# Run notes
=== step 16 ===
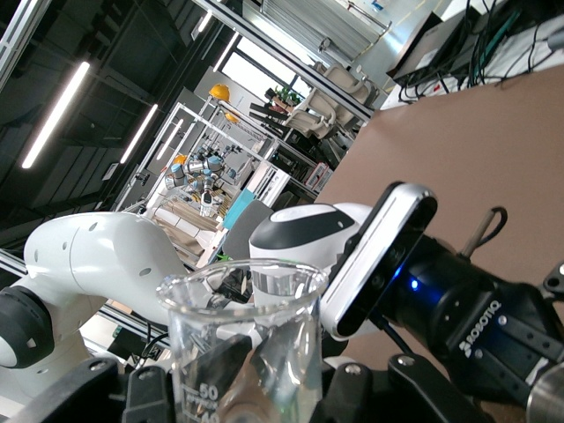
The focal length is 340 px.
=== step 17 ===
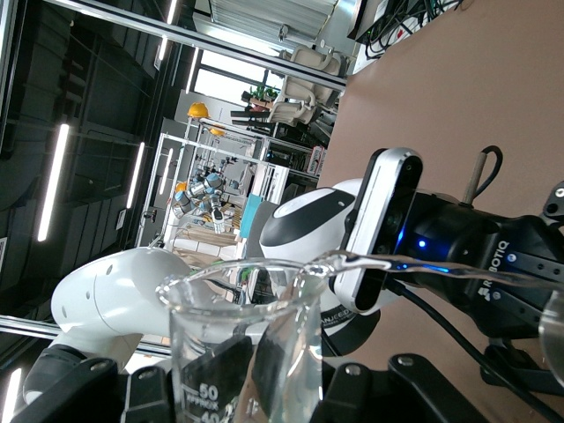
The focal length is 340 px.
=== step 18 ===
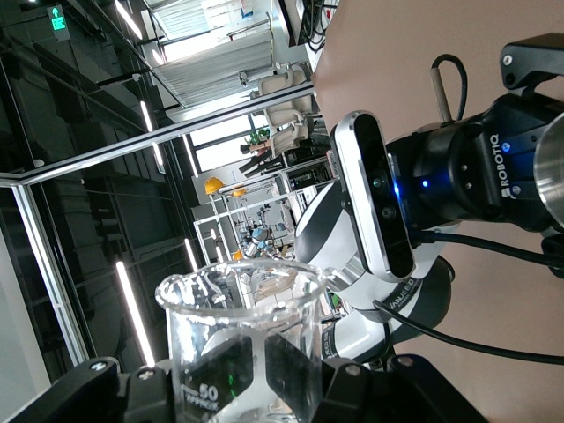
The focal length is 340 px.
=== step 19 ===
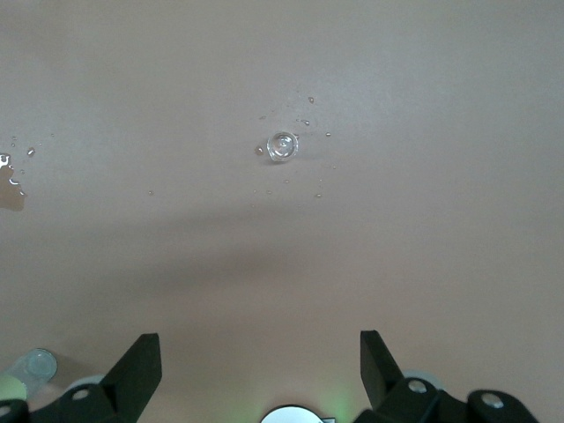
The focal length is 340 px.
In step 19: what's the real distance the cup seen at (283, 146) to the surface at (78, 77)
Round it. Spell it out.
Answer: thirty-eight centimetres
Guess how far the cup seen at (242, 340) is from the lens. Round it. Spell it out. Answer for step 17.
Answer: ten centimetres
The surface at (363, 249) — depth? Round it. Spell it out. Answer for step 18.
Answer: twenty-three centimetres
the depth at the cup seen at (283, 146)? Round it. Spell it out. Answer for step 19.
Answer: sixty-two centimetres
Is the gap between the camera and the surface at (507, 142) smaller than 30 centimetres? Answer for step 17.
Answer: nope
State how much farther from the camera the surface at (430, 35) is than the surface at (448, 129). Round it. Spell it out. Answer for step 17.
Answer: fourteen centimetres
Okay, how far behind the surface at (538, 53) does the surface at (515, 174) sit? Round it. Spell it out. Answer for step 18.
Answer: three centimetres
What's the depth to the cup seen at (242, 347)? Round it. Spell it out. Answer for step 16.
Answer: nine centimetres
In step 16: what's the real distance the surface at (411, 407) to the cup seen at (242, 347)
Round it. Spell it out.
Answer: five centimetres
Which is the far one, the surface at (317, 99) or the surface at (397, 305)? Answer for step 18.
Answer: the surface at (317, 99)
